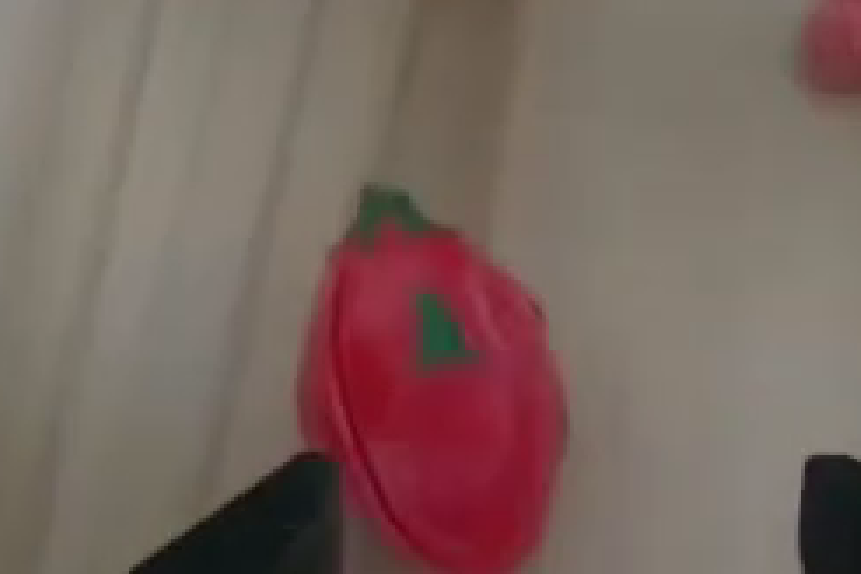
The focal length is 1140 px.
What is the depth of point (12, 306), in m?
0.257
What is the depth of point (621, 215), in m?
0.254
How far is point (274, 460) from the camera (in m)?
0.241
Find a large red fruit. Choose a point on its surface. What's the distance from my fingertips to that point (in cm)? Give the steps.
Where the fingertips would meet: pixel (579, 517), depth: about 11.0 cm
Large red fruit: pixel (432, 393), depth: about 19.8 cm
Ahead = object depth - fingertip depth = 19.8 - 11.0 = 8.8 cm
Right of the fingertips: about -1.7 cm
Down from the fingertips: about -0.6 cm
Distance = sqrt(ahead^2 + right^2 + down^2) = sqrt(8.8^2 + (-1.7)^2 + (-0.6)^2) = 9.0 cm
